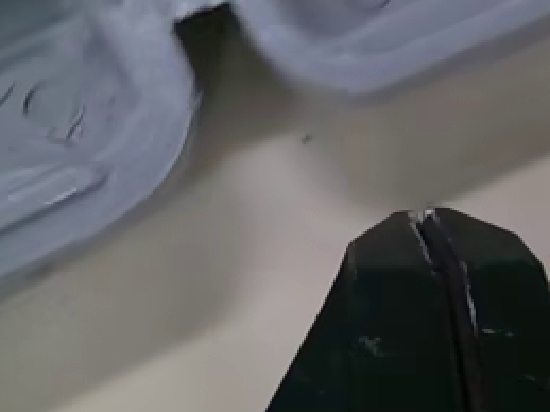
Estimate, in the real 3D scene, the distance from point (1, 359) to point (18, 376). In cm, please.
approx 0.3 cm
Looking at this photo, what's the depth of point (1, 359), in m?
Estimated at 0.115 m.
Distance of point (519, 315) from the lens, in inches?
The depth is 2.7 in.
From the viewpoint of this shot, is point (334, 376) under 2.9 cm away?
No
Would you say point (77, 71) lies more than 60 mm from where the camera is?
Yes
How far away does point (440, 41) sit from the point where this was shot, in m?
Depth: 0.107 m.
